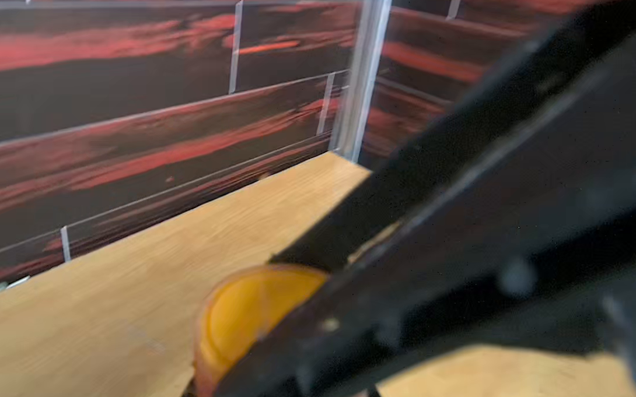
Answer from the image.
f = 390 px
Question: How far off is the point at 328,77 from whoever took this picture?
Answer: Roughly 658 millimeters from the viewpoint.

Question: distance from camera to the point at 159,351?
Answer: 351 millimeters or so.

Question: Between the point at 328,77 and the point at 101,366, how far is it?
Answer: I get 508 millimeters.

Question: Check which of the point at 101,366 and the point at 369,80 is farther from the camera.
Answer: That's the point at 369,80.

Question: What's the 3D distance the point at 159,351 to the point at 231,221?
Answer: roughly 204 millimeters

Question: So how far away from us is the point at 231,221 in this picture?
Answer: 525 millimeters.

